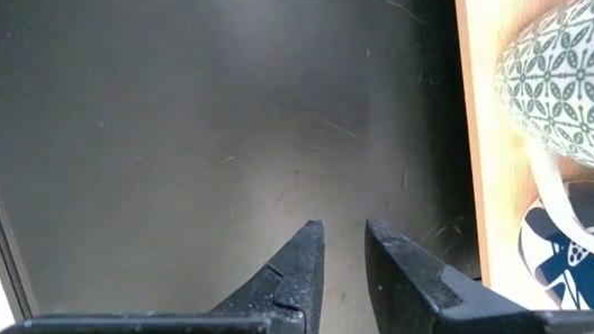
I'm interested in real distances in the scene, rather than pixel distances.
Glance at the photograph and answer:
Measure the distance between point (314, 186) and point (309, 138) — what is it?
0.032m

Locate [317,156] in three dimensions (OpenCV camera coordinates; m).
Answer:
(0.014, -0.007, 0.245)

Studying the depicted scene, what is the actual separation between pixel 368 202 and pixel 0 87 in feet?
0.789

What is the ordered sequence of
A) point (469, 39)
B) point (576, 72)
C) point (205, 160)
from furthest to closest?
point (205, 160) > point (469, 39) > point (576, 72)

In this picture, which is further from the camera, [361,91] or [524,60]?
[361,91]

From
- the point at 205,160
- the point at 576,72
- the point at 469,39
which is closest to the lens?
the point at 576,72

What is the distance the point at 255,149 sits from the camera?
0.243m

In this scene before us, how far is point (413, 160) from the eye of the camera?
24.7 centimetres

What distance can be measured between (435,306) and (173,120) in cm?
21.3

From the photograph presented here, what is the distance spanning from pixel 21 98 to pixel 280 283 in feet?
0.794

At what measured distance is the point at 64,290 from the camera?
257 mm

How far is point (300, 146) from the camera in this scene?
243mm

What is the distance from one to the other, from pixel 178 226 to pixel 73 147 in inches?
3.21

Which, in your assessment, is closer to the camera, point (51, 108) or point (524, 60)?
point (524, 60)

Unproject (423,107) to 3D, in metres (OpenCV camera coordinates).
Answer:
(0.084, -0.040, 0.241)

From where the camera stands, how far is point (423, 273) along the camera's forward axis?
7.0 cm

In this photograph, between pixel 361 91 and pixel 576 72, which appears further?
pixel 361 91

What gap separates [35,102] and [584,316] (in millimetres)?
280

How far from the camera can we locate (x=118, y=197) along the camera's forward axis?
0.246m

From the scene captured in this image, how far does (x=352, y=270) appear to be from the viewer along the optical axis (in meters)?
0.261

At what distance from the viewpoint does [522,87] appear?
15.5cm

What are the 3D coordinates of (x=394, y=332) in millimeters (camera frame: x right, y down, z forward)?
(22, 37, 78)

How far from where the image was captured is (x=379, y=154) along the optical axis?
24.6cm
